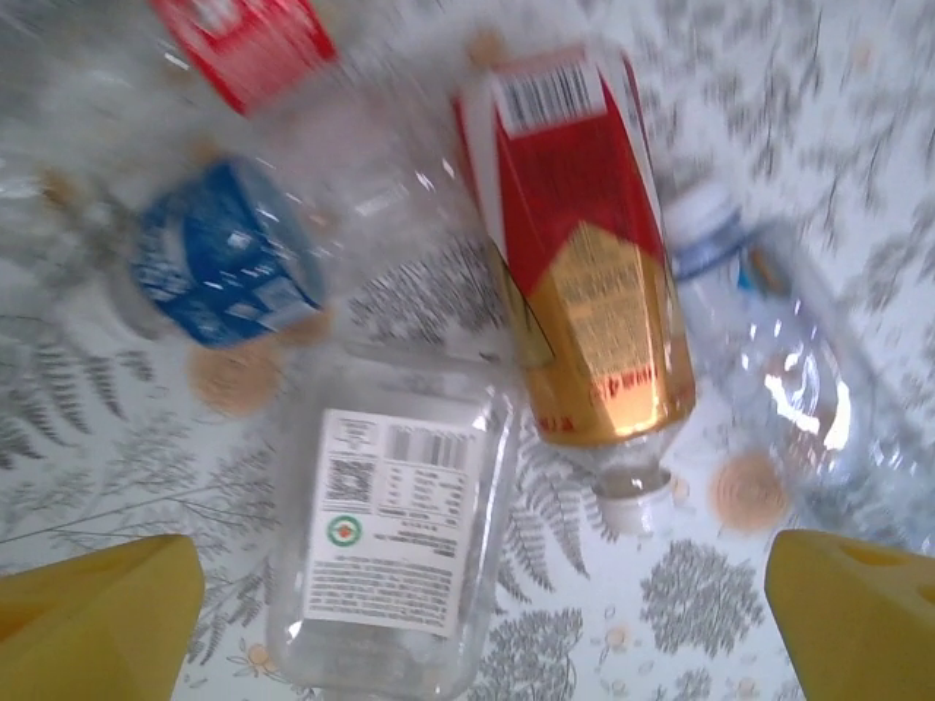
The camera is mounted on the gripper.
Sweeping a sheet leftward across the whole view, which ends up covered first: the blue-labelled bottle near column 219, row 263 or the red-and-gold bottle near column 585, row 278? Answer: the red-and-gold bottle
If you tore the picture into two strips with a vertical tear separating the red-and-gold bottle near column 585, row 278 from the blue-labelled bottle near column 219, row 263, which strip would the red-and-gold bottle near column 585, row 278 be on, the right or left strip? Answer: right
